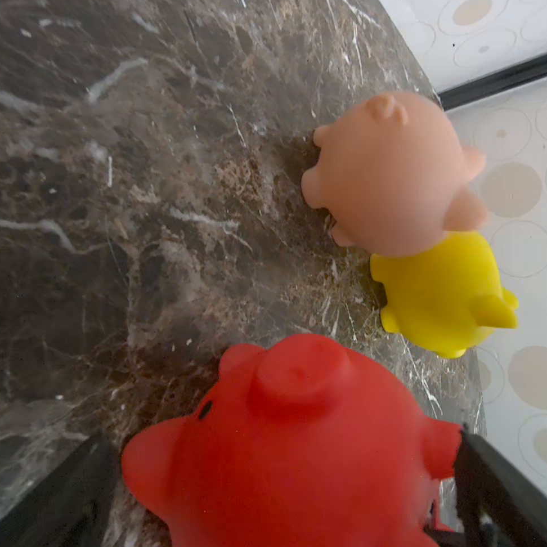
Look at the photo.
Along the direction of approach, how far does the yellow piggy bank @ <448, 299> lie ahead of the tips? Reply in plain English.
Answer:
Roughly 19.9 centimetres ahead of the tips.
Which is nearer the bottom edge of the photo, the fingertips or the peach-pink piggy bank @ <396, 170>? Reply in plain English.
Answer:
The fingertips are nearer the bottom of the photo than the peach-pink piggy bank @ <396, 170>.
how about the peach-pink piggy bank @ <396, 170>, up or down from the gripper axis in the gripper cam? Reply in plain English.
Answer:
Should be up.
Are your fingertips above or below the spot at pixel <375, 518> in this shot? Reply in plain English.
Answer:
The fingertips appear above the spot at pixel <375, 518> in the shot.
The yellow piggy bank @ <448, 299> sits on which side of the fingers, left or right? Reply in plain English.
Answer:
Looks like right.
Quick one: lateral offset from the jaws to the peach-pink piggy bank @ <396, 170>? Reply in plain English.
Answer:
Just about 7.2 centimetres to the right.
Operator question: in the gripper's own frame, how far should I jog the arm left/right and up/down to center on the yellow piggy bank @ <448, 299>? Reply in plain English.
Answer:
Shift 13.8 centimetres to the right and 9.7 centimetres down.
